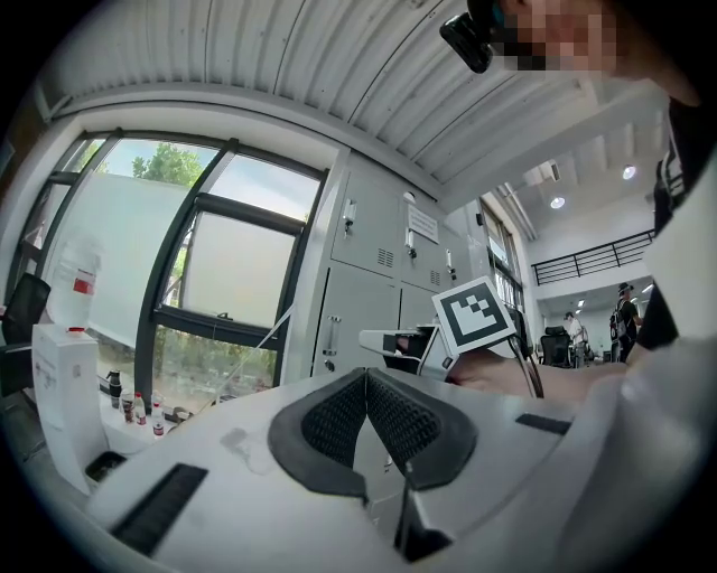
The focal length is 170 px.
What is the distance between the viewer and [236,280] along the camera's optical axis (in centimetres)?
105.6

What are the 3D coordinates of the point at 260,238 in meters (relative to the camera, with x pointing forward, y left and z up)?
(1.150, 0.759, 0.355)

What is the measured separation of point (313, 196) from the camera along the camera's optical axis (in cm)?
139.6

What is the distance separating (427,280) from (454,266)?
266 mm

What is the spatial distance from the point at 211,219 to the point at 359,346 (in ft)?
4.583

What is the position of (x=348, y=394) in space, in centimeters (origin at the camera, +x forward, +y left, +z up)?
(8.5, 0.7, -6.1)

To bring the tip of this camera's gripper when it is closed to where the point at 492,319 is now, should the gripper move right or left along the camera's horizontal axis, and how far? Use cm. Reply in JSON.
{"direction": "right", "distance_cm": 11.4}

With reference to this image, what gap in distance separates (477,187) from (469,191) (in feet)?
0.325

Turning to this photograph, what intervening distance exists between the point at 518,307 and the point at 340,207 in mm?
5291

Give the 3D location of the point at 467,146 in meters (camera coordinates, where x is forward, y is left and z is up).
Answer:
(1.175, -1.019, 1.335)

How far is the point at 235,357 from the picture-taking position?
0.925 metres

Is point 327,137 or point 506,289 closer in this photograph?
point 327,137

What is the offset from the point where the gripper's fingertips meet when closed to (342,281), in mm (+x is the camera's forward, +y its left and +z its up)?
(412, 65, 66)

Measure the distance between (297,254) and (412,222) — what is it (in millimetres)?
828

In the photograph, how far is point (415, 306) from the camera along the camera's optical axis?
25.55 inches

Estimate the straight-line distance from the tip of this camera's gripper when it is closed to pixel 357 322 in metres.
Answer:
0.413

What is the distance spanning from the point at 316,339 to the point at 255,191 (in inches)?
54.65

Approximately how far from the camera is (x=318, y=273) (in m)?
0.492

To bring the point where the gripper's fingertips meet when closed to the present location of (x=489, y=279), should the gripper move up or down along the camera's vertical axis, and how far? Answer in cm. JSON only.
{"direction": "up", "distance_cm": 6.0}

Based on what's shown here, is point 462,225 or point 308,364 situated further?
point 462,225

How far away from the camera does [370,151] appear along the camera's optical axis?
1.300 metres

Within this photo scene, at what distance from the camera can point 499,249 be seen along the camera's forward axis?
3481 millimetres

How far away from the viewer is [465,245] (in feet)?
3.200

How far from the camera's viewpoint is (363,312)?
535 mm

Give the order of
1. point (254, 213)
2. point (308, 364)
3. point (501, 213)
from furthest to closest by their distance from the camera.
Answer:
point (501, 213)
point (254, 213)
point (308, 364)

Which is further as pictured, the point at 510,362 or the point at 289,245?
the point at 289,245

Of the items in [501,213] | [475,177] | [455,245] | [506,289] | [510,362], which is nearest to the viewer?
[510,362]
